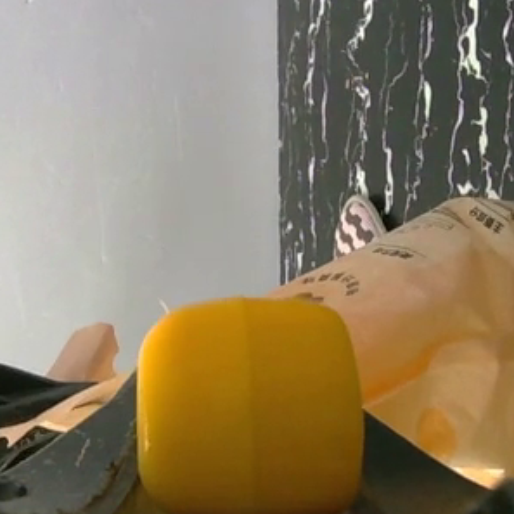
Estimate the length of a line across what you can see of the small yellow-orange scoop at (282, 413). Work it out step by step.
Real size ~ 2.6 cm
Edges: (139, 413), (362, 413)
Size in pixels = 362 - 139 = 223 px
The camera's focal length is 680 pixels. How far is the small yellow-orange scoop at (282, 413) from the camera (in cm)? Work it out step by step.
Distance = focal length * real size / size in pixels = 680 * 2.6 / 223 = 7.9 cm
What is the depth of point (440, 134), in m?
0.464
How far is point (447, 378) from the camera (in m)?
0.226
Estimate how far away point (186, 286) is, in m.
0.869
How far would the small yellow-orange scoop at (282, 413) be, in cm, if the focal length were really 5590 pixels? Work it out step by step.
Distance = focal length * real size / size in pixels = 5590 * 2.6 / 223 = 65.2 cm
